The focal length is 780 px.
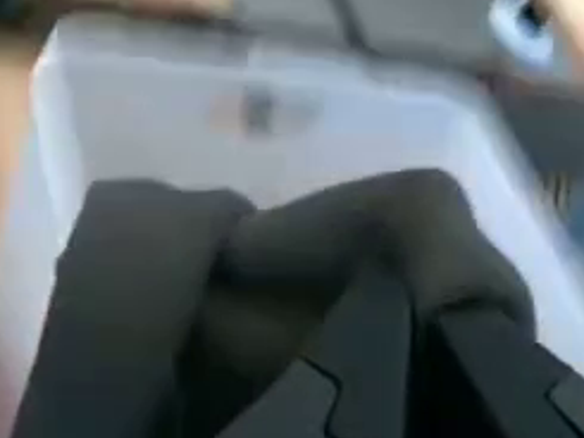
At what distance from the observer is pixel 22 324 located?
37.3cm

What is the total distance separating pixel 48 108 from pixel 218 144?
120 mm

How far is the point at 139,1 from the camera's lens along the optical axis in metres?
0.74

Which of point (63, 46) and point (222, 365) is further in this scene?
point (63, 46)

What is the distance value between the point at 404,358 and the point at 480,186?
0.43 metres

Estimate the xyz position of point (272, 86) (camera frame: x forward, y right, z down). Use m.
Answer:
(0.437, -0.010, -0.075)

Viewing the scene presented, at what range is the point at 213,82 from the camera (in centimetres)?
42.0

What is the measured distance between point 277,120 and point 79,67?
12.7cm

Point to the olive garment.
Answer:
[330,229]

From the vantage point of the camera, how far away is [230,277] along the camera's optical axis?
132 millimetres

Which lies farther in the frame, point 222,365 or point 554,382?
point 222,365

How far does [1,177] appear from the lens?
575 mm

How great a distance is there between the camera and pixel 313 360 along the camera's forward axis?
0.07m

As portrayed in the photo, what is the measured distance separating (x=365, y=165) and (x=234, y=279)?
39.7 centimetres

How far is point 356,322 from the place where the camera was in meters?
0.08

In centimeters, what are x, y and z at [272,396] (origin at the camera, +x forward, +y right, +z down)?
(6.7, -0.2, 1.5)

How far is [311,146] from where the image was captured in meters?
0.49

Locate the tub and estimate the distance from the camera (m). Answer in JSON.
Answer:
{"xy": [275, 110], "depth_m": 0.452}
